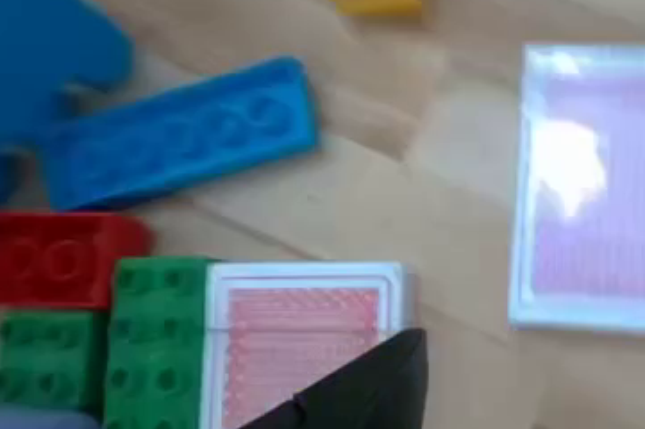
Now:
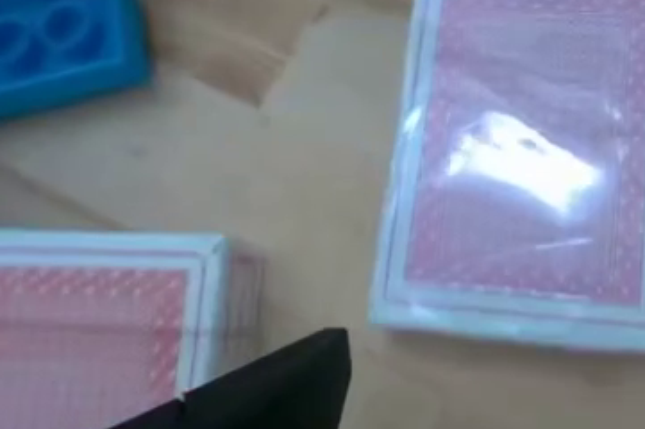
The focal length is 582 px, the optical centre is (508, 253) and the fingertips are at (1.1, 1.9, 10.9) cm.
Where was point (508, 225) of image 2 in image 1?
[600, 249]
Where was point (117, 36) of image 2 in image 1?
[301, 119]
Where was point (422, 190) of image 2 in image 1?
[538, 227]
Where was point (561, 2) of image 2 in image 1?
[630, 87]
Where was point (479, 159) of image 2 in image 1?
[578, 204]
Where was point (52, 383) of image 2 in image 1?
[292, 368]
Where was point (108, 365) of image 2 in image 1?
[328, 355]
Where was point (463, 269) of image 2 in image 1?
[571, 281]
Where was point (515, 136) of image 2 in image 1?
[602, 186]
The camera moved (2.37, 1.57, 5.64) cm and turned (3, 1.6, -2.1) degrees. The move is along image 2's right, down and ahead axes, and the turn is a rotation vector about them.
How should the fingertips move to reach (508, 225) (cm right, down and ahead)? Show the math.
In image 1: (600, 249)
Lens distortion: small
With the camera's turn undone = (600, 249) rotated by (-3, -1.6, 2.1) degrees = (583, 283)
Parallax in x = 583 - 508 = 75 px
Pixels from centre = 583 - 508 = 75 px
Depth = (focal length × move right - pixels from centre × move ahead) / parallax = (582 × 2.37 - 75 × 5.64) / 75 = (1379.34 - 423) / 75 = 956.34 / 75 = 12.8 cm
Right of the camera = (x - centre x) × depth / focal length = (508 - 508) × 12.8 / 582 = 0.0 cm
Down from the camera = (y - centre y) × depth / focal length = (225 - 253) × 12.8 / 582 = -0.6 cm
Offset = (right, down, depth) - fingertips = (0.0, -0.6, 12.8) - (1.1, 1.9, 10.9) = (-1.1, -2.5, 1.9) cm
If I closed now, would that point be between the fingertips? no
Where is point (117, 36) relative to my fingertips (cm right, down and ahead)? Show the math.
In image 1: (301, 119)
Lens distortion: small
With the camera's turn undone = (301, 119) rotated by (-3, -1.6, 2.1) degrees = (289, 142)
Parallax in x = 289 - 117 = 172 px
Pixels from centre = 289 - 508 = -219 px
Depth = (focal length × move right - pixels from centre × move ahead) / parallax = (582 × 2.37 - (-219) × 5.64) / 172 = (1379.34 - (-1235.16)) / 172 = 2614.5 / 172 = 15.2 cm
Right of the camera ≈ -10.4 cm
Down from the camera ≈ -5.7 cm
Offset = (right, down, depth) - fingertips = (-10.4, -5.7, 15.2) - (1.1, 1.9, 10.9) = (-11.5, -7.6, 4.3) cm
If I closed now, would that point be between the fingertips? no
